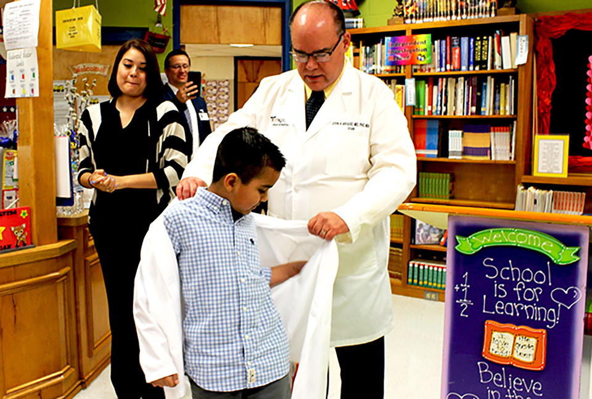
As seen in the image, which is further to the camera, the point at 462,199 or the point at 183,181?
the point at 462,199

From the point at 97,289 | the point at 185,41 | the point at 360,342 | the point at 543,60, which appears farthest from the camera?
the point at 185,41

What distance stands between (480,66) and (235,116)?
275 cm

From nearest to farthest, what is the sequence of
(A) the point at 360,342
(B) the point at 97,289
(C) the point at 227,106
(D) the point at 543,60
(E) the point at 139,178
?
(A) the point at 360,342 < (E) the point at 139,178 < (B) the point at 97,289 < (D) the point at 543,60 < (C) the point at 227,106

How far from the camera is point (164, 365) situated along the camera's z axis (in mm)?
1301

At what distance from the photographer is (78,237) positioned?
8.27 feet

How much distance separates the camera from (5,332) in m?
2.16

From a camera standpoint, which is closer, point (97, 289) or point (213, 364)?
point (213, 364)

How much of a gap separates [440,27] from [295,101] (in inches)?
106

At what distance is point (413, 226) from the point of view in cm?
427

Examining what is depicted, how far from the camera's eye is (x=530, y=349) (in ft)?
5.56

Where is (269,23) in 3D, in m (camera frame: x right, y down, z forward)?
(-0.24, -1.60, 4.63)

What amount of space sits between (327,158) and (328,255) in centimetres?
37

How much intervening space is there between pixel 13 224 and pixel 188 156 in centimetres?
82

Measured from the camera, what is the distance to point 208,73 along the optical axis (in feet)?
24.4

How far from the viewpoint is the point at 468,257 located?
5.84ft

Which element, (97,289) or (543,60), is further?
(543,60)

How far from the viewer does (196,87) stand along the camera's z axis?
3.29 meters

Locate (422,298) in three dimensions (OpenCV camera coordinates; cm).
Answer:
(104, 82, 420)

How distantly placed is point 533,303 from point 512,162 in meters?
2.41

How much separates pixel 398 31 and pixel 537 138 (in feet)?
4.59

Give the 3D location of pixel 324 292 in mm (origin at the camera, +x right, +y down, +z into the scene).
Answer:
(78, 258, 1416)

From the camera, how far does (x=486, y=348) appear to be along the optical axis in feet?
5.77
